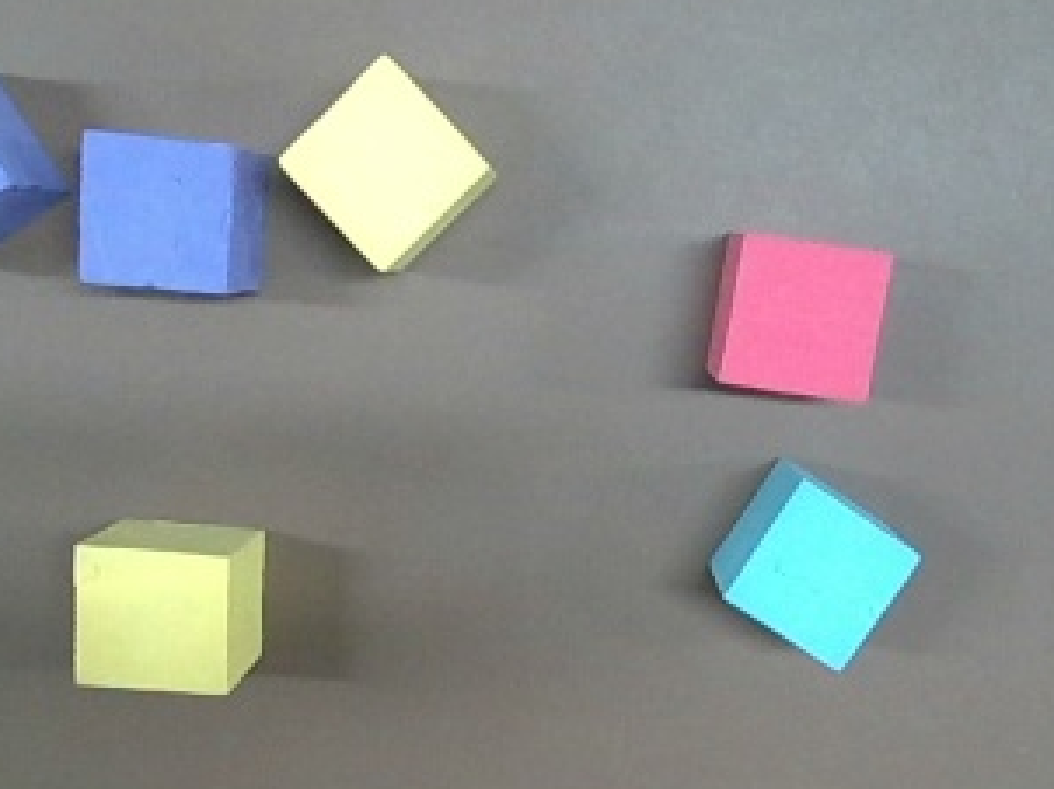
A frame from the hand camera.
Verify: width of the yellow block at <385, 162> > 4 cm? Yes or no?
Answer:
Yes.
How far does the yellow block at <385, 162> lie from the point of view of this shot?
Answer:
Approx. 51.4 cm.
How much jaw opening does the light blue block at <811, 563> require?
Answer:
Approx. 6.8 cm.
